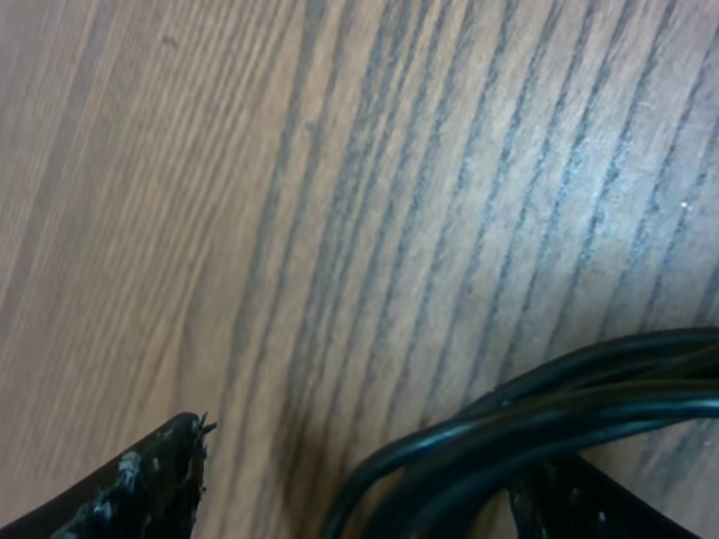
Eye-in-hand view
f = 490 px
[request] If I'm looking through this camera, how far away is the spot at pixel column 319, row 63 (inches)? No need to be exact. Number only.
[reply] 5
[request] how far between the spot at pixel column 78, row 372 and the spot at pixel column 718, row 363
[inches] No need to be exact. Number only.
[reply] 7
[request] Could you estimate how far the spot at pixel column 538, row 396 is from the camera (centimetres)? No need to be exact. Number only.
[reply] 9
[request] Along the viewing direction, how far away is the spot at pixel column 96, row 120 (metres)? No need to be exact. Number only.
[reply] 0.17
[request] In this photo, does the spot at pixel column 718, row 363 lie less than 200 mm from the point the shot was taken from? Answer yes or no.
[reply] yes
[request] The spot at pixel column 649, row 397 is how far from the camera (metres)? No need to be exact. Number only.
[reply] 0.07
